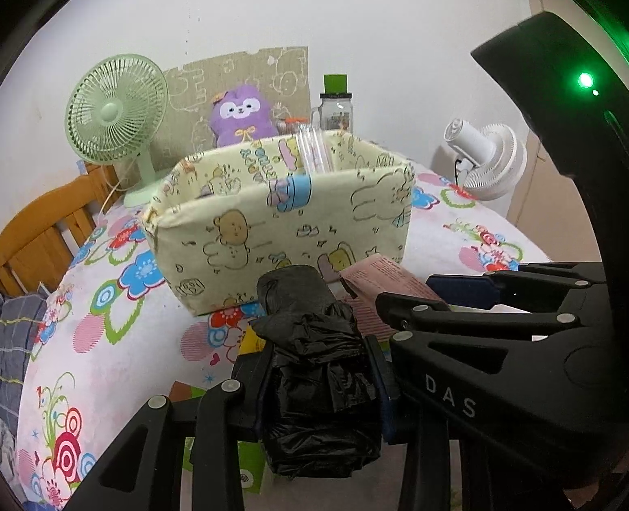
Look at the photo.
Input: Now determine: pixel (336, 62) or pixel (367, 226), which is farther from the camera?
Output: Pixel (336, 62).
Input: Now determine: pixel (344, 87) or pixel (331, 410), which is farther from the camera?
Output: Pixel (344, 87).
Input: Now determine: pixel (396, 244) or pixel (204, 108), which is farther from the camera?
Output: Pixel (204, 108).
